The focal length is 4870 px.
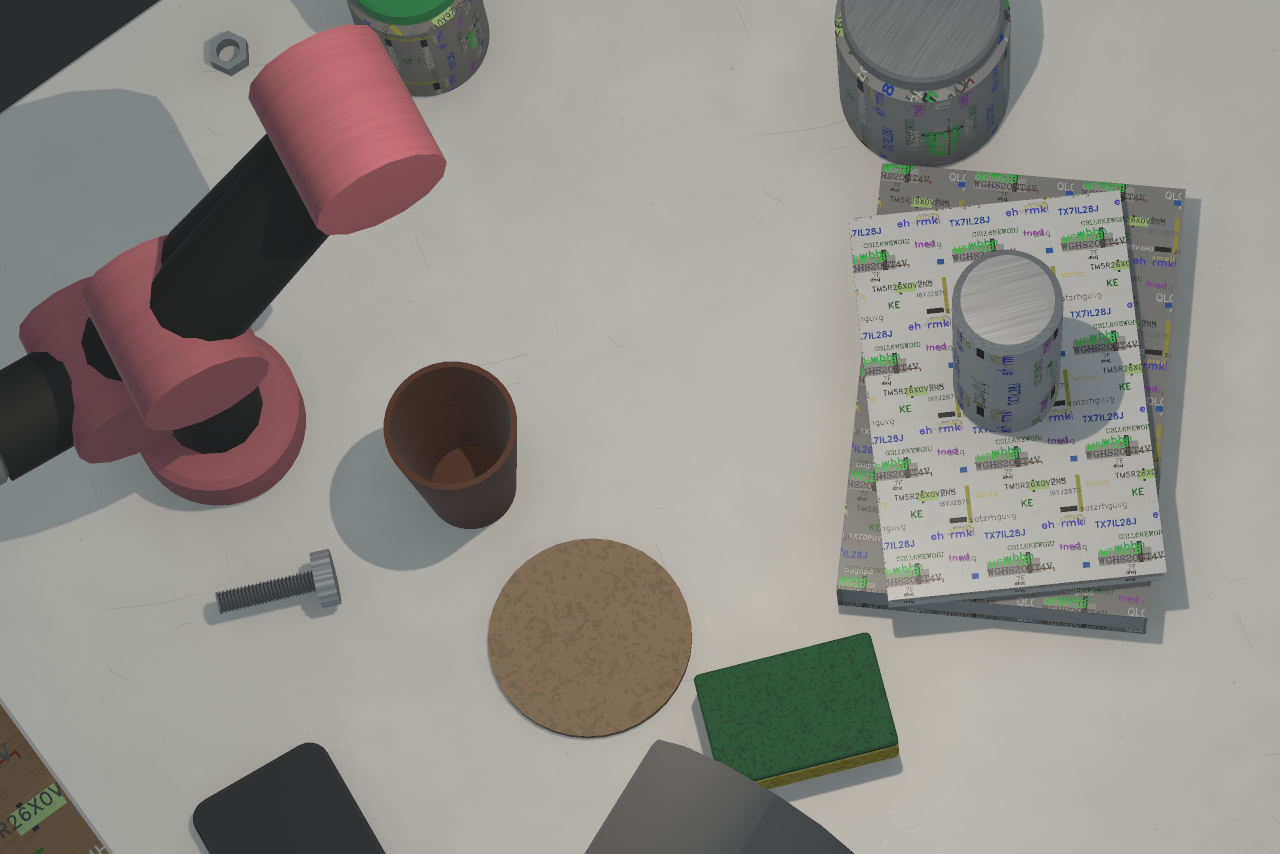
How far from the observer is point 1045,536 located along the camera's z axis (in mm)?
2420

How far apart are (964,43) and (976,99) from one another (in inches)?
1.70

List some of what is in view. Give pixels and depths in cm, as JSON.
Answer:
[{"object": "sponge", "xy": [799, 712], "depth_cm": 241.7}, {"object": "book", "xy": [976, 478], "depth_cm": 243.1}]

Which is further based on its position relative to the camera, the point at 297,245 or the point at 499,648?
the point at 499,648

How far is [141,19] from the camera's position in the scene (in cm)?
258.3

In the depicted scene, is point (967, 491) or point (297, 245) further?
point (967, 491)

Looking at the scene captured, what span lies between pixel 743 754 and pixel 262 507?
0.287 meters

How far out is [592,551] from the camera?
97.49 inches

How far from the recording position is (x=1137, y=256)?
2.475 metres

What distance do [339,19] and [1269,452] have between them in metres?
0.540

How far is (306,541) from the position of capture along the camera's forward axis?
2.492 meters

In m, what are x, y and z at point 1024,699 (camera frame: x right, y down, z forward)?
(0.193, 0.137, 2.443)

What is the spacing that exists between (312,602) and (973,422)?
34.9 centimetres

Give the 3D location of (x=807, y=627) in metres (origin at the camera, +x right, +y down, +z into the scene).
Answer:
(0.085, 0.101, 2.461)

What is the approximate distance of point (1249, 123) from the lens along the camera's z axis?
8.284ft

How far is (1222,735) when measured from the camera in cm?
243.1

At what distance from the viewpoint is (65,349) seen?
241.3 centimetres
